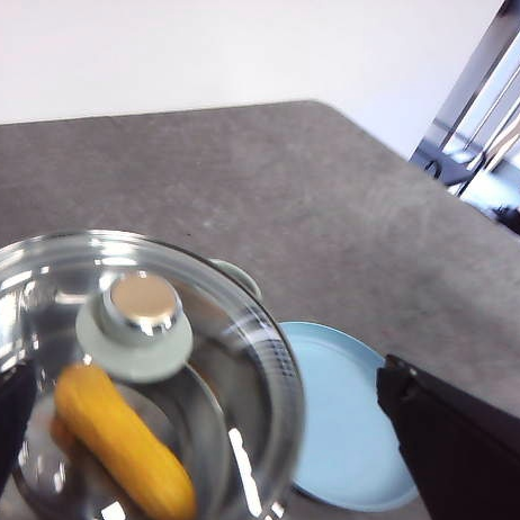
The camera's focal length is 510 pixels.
(1) is the gripper right of the corn at 124,445
Solution: yes
(2) Please tell me the depth of the corn at 124,445 as seen from the camera. Answer in centimeters. Roughly is fine.
Solution: approximately 33 cm
